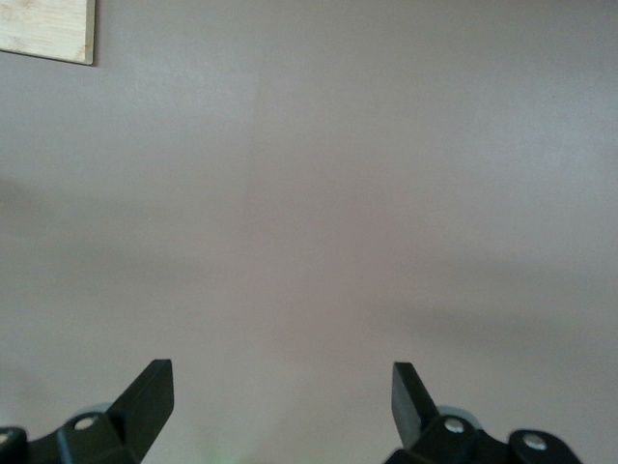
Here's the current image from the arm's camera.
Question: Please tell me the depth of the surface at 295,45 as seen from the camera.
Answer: 49.1 cm

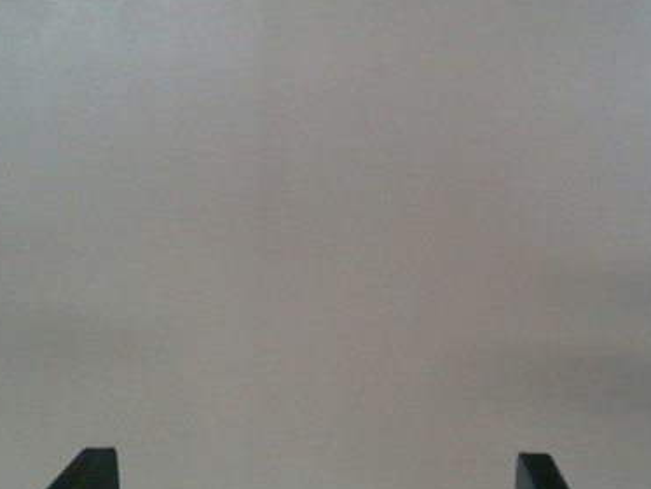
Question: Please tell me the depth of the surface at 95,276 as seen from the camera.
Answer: 59.3 cm

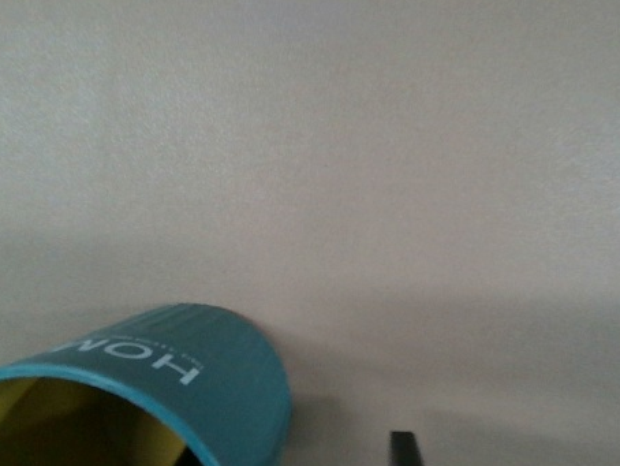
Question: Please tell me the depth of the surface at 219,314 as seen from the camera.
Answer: 19.0 cm

